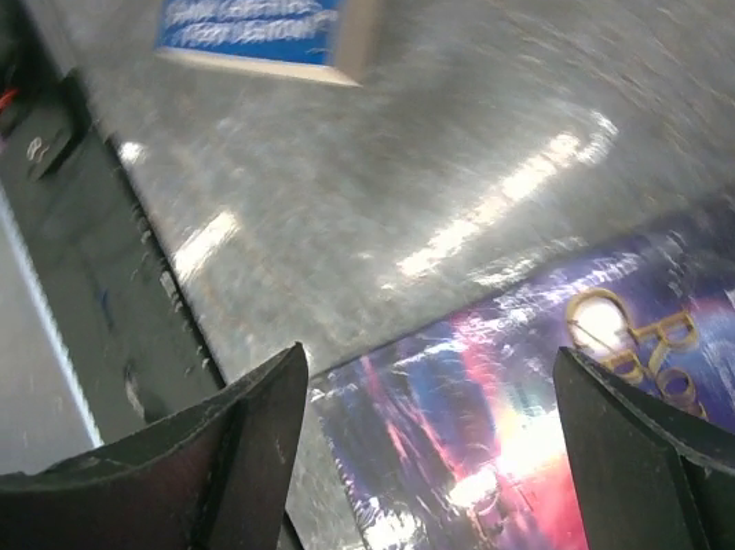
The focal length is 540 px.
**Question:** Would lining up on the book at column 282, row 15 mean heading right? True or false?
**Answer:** False

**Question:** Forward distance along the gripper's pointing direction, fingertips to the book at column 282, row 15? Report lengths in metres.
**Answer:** 0.194

